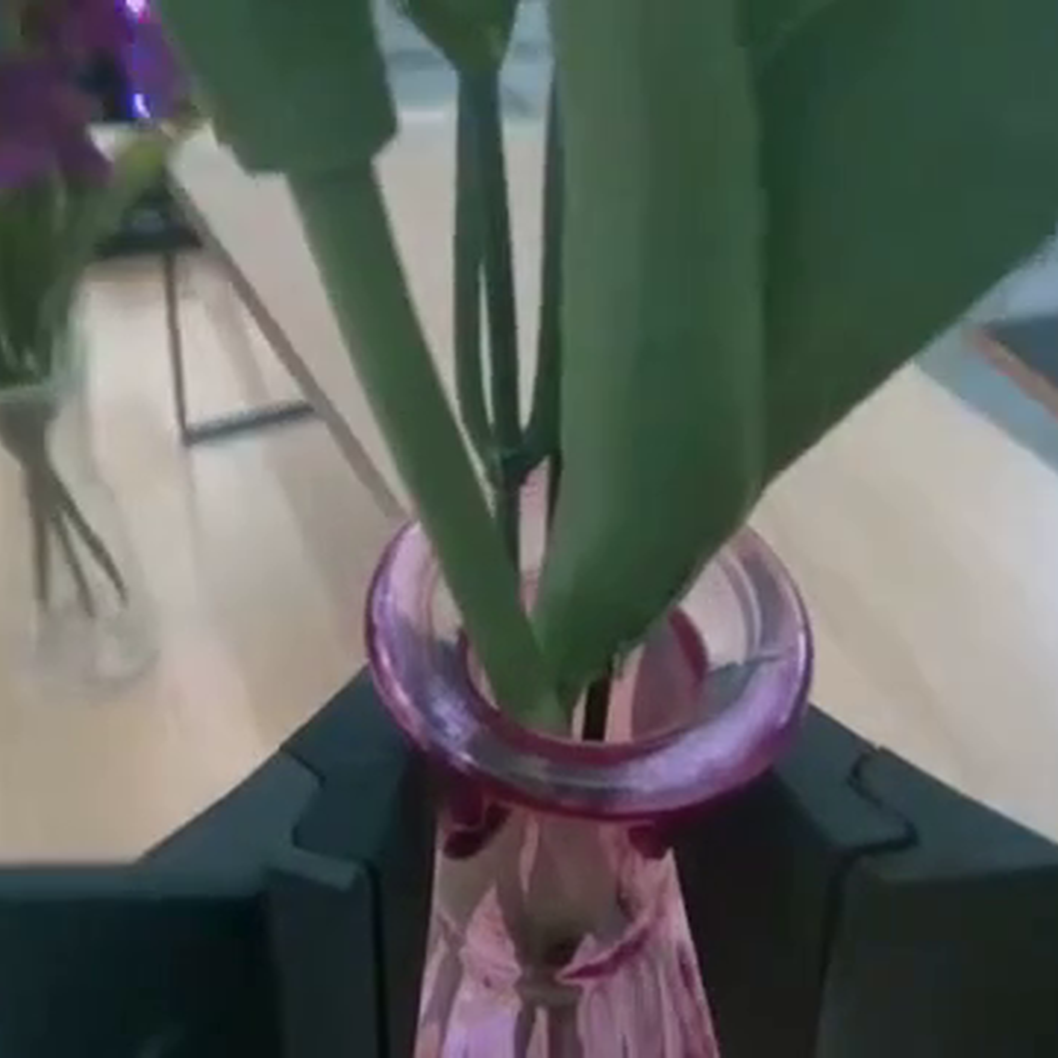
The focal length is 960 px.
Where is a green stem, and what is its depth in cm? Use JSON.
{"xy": [336, 195], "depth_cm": 6.2}
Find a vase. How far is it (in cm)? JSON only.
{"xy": [74, 601], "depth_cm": 39.5}
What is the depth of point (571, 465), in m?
0.069
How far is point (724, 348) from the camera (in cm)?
6.2
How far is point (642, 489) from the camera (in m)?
0.067
